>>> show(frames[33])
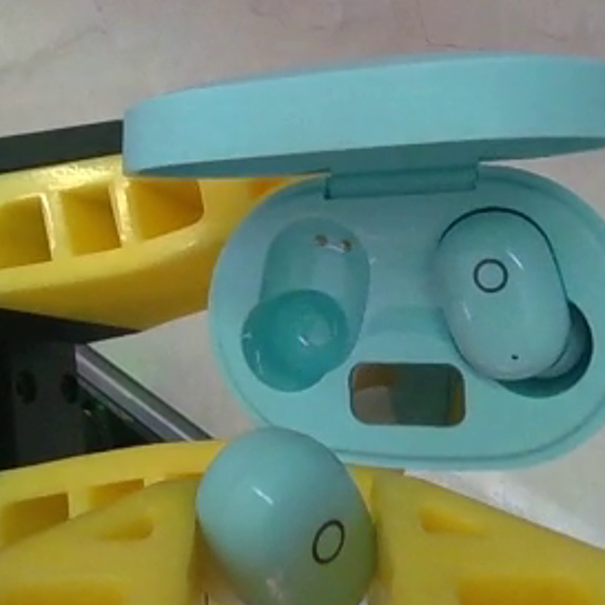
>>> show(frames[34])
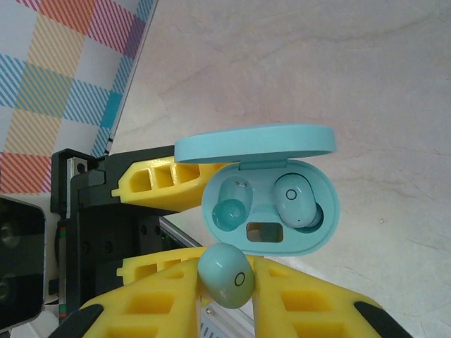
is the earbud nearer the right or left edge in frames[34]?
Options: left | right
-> right
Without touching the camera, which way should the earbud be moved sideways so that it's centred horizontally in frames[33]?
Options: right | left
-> left
